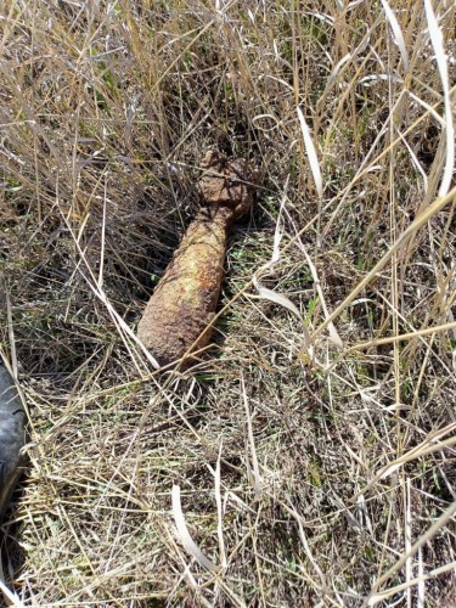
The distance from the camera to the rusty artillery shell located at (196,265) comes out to 1.17 meters.
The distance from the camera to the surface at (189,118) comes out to 1.27 meters.
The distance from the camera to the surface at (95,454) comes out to 1.15 meters.
